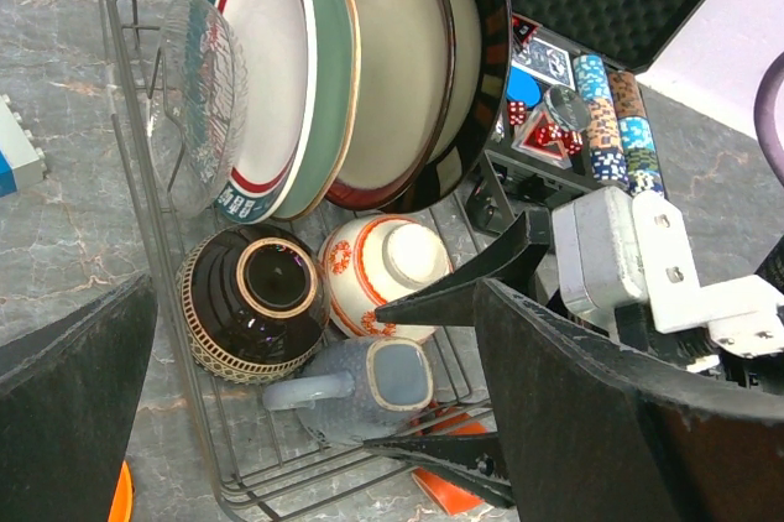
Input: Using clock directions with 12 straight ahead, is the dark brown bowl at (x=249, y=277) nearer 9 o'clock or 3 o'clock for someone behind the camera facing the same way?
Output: 9 o'clock
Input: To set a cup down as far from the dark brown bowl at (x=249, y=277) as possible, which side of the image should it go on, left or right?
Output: right
